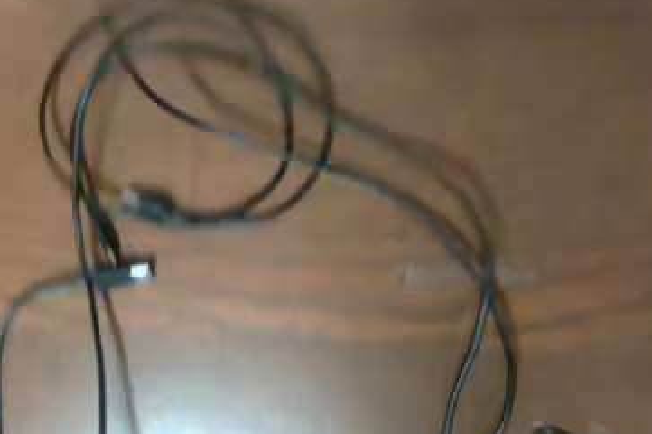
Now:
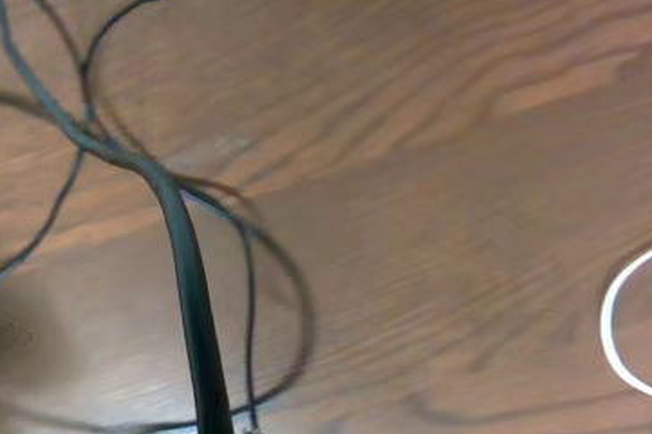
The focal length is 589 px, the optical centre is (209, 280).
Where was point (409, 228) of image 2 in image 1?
out of view
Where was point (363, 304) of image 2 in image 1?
out of view
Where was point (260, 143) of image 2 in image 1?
[552, 288]
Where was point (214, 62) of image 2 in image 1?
[528, 169]
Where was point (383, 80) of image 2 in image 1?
out of view
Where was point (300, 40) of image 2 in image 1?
out of view
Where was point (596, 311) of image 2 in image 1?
out of view
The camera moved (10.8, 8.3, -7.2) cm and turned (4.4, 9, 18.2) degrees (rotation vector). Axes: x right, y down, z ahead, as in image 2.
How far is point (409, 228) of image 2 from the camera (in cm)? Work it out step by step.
In image 1: out of view, so can't triangulate
Depth by eye: about 44.9 cm
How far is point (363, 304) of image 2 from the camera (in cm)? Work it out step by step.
In image 1: out of view, so can't triangulate
Depth by eye: about 45.0 cm
